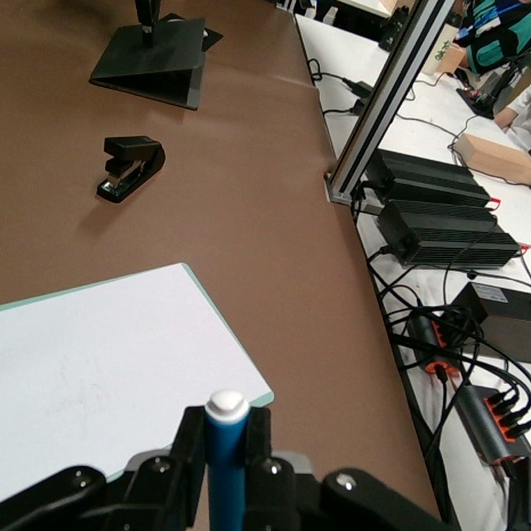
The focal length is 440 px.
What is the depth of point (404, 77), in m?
0.700
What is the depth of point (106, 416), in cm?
42.1
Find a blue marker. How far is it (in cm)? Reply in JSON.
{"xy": [226, 410], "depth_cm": 14.4}
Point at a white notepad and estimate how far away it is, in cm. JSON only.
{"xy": [85, 376], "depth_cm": 44.2}
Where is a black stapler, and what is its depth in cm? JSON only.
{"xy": [137, 157], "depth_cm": 63.1}
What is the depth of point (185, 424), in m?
0.145
